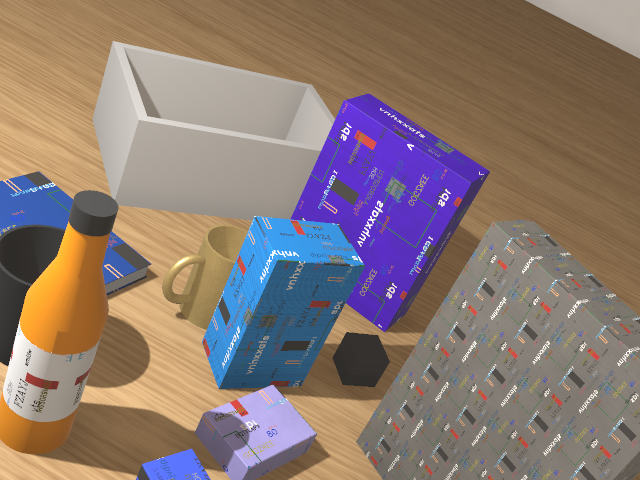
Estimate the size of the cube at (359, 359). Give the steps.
Real size: about 6.5 cm
Endpoints: (332, 357), (388, 362)
Size in the image = sqrt((388 - 332)^2 + (362 - 357)^2) = 56 px
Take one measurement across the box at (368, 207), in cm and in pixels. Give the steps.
Real size: about 18.0 cm
Endpoints: (311, 174), (442, 251)
Size in the image = sqrt((442 - 311)^2 + (251 - 174)^2) = 152 px
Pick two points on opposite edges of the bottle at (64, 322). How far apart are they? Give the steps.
Real size: about 5.7 cm
Endpoints: (22, 312), (101, 332)
Size in the image = sqrt((101 - 22)^2 + (332 - 312)^2) = 81 px
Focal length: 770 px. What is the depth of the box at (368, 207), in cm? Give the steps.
Distance = focal length * real size / size in the image = 770 * 18.0 / 152 = 91.2 cm
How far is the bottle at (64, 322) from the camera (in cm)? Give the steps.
Distance = focal length * real size / size in the image = 770 * 5.7 / 81 = 54.2 cm
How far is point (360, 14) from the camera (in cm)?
202.2
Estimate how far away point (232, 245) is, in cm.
83.3
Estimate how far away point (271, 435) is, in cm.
69.4
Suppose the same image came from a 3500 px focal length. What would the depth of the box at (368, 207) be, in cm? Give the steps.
Distance = focal length * real size / size in the image = 3500 * 18.0 / 152 = 414.5 cm
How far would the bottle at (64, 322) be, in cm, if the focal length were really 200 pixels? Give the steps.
Distance = focal length * real size / size in the image = 200 * 5.7 / 81 = 14.1 cm
